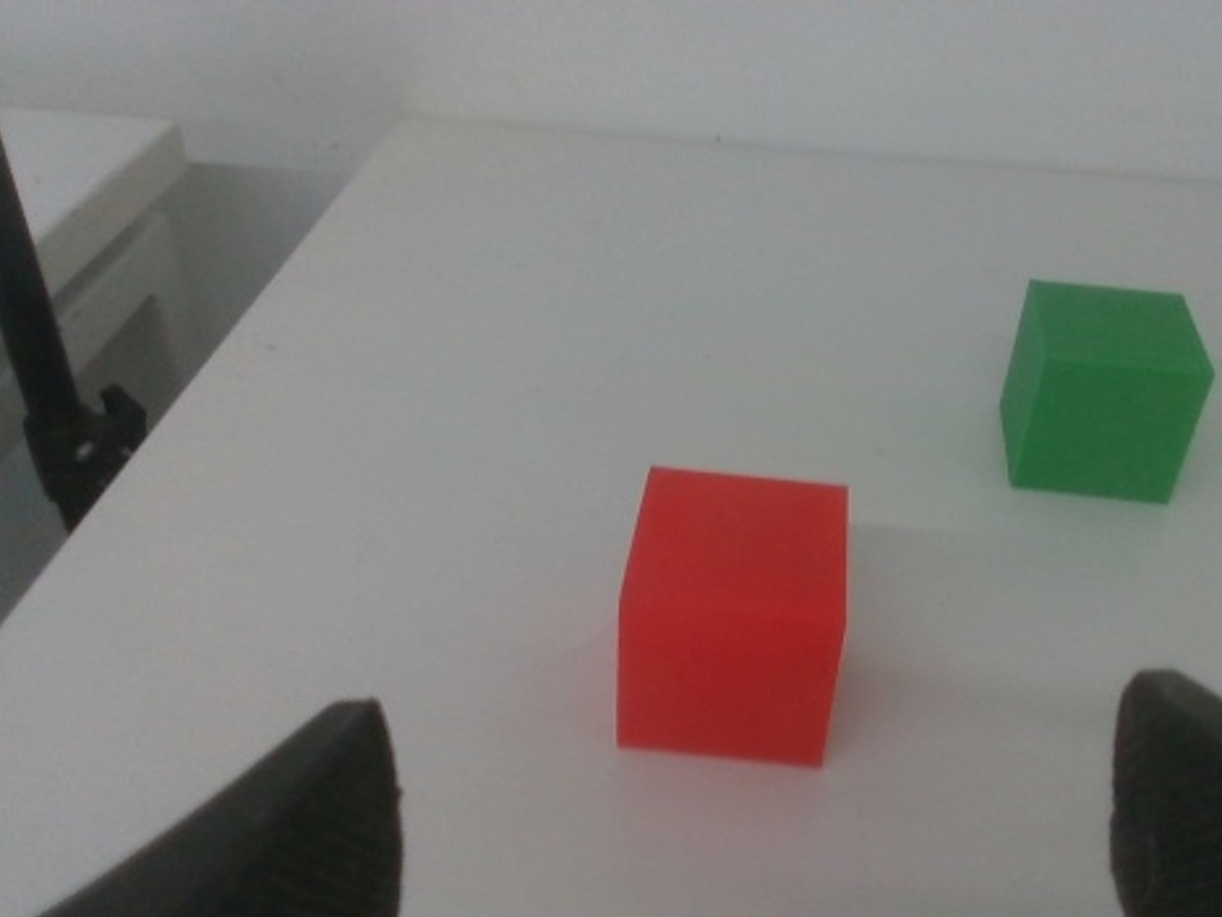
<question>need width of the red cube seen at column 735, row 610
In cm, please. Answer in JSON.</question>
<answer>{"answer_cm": 4.9}</answer>
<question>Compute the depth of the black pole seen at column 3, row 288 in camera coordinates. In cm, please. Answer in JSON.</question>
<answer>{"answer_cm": 40.2}</answer>
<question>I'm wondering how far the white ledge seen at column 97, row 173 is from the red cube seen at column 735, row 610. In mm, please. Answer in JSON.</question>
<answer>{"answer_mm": 413}</answer>
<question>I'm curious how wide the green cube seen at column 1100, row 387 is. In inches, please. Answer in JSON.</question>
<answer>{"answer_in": 2.4}</answer>
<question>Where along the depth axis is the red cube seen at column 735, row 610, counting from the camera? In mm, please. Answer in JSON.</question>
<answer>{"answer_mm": 258}</answer>
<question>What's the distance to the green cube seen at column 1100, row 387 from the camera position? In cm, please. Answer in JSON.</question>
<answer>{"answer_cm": 35.1}</answer>
